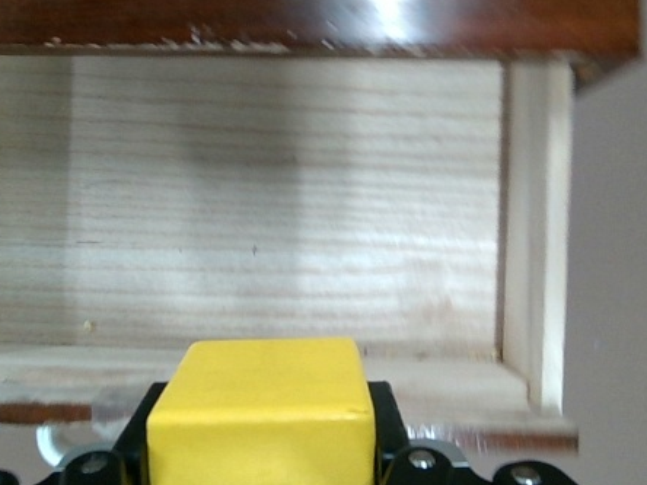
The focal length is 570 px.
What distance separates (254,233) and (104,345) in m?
0.101

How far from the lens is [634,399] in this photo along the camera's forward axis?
0.422 metres

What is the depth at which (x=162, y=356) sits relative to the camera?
0.963 ft

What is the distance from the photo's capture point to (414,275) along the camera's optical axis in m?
0.307

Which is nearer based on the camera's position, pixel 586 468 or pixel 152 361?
pixel 152 361

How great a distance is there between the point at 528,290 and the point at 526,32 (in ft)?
0.404

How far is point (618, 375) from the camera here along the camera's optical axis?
41.9 cm

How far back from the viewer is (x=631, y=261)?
414 millimetres

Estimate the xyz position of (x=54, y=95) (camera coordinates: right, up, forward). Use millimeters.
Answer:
(-148, 81, 300)

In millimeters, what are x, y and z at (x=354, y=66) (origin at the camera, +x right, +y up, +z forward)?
(17, 96, 302)

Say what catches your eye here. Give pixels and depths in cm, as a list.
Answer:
- block (257, 436): 12.4 cm

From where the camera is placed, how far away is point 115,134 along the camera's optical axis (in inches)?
11.87

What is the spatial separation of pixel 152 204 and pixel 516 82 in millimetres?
205

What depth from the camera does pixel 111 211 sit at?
0.303 meters

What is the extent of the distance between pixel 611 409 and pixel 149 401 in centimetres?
38.2

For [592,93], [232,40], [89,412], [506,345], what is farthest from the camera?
[592,93]

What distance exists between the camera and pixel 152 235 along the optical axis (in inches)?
11.96

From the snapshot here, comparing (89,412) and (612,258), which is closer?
(89,412)
